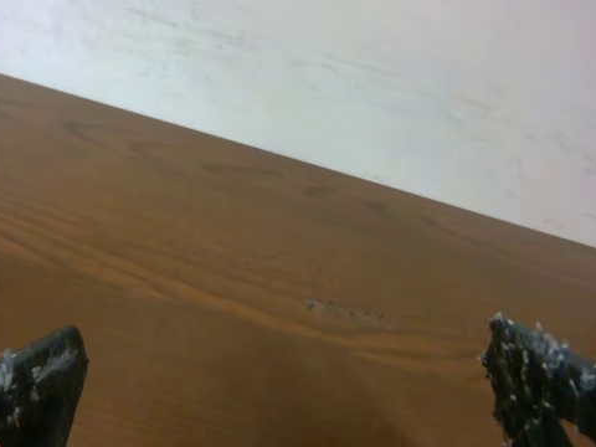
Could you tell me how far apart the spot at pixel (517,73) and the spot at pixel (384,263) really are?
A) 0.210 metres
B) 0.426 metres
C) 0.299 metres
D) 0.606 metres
C
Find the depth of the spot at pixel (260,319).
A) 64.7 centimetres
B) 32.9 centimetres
B
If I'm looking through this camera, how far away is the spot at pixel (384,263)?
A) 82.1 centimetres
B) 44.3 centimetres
B
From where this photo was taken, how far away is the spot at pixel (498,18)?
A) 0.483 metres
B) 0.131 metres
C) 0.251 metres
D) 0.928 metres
A
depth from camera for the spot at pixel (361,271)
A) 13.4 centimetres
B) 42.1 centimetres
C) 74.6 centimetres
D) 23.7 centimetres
B
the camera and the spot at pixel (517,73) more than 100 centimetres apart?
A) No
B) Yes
A
